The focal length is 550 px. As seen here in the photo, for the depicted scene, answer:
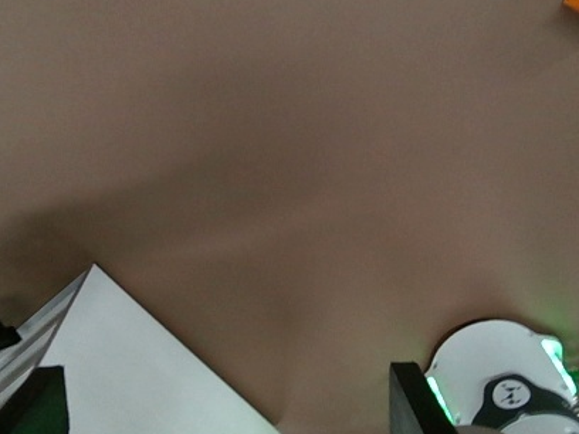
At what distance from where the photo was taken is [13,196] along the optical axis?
0.612 m

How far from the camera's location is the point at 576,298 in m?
0.713

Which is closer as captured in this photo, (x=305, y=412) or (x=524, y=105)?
(x=524, y=105)

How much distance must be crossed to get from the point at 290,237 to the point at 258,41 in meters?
0.230

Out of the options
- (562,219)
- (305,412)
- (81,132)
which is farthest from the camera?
(305,412)

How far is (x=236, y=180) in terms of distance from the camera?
0.619 metres

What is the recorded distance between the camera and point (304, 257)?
667 millimetres

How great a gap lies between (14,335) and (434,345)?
511mm

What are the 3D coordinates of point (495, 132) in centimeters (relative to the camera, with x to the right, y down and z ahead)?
(22.7, -9.4, 61.0)

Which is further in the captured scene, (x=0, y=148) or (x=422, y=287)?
(x=422, y=287)

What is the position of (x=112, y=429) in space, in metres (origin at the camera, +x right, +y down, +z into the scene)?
(-0.161, 0.193, 0.507)

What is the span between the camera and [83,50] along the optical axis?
0.546m

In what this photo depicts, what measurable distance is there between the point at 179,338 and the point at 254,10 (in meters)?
0.413

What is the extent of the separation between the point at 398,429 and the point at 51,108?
21.24 inches

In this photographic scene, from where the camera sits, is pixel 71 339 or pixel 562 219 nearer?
pixel 71 339

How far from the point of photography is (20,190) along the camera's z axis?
0.610 m

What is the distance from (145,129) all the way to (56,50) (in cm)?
12.2

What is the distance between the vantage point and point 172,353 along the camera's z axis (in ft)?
2.187

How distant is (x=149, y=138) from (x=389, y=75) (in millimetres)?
267

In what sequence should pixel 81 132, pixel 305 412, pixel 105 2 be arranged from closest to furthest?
pixel 105 2
pixel 81 132
pixel 305 412

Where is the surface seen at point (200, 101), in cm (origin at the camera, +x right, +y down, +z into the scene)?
(-9.5, -12.4, 57.7)

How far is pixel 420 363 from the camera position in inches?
29.36

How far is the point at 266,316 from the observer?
2.298 feet
